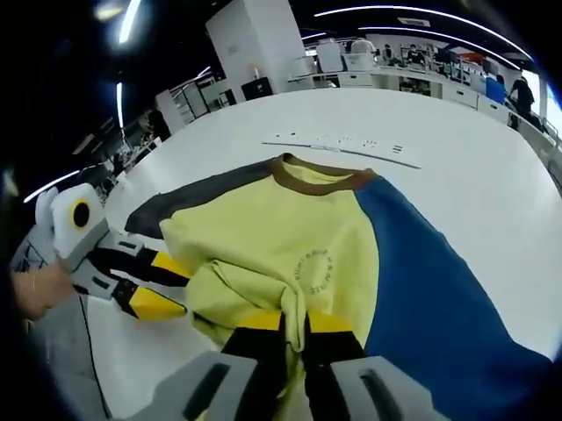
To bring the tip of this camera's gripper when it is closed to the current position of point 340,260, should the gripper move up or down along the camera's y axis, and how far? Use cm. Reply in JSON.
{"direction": "up", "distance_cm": 2.8}

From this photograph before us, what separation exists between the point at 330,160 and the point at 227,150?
0.266 metres

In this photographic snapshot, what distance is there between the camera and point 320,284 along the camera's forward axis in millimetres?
117

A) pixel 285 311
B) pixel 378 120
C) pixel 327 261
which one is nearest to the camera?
pixel 285 311

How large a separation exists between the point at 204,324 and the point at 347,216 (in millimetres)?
150

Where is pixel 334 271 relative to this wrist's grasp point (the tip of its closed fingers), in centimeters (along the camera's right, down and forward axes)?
(2.0, -2.2, 0.1)

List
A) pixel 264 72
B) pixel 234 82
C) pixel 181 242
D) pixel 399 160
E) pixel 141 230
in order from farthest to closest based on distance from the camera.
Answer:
pixel 234 82, pixel 264 72, pixel 141 230, pixel 399 160, pixel 181 242

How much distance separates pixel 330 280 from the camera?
12.3cm

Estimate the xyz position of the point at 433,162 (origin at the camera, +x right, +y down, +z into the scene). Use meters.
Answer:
(0.199, -0.087, 0.192)

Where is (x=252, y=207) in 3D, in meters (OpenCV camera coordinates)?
(-0.044, -0.020, 0.210)

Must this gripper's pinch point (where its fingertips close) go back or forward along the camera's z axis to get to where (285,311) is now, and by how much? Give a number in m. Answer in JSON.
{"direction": "back", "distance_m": 0.021}

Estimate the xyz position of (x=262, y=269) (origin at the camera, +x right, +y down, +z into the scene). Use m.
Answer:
(-0.020, 0.032, 0.128)

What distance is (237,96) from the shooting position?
2.444 m

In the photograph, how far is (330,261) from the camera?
13.1 cm

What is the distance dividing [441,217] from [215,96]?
6468mm

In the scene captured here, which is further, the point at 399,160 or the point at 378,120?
the point at 378,120

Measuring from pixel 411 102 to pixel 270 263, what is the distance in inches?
24.67

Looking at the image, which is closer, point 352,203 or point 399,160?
point 352,203

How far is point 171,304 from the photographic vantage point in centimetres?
10.8

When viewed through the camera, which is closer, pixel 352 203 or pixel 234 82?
pixel 352 203

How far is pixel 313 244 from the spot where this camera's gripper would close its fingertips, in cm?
4.3

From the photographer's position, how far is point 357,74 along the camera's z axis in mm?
1402

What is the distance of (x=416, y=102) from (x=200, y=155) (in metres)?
0.680

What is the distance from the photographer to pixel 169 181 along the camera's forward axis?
401 mm

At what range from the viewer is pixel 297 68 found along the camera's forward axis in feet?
5.751

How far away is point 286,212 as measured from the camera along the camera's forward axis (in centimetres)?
18.9
